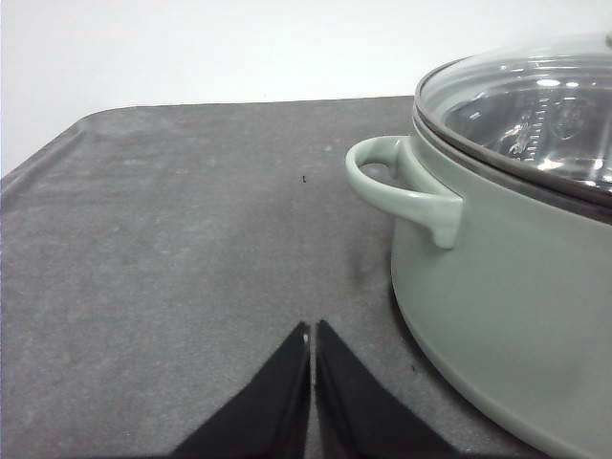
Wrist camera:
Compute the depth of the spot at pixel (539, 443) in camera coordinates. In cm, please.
19.0cm.

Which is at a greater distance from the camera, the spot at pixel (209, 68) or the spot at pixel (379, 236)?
The spot at pixel (209, 68).

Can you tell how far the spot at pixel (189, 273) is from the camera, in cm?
34.8cm.

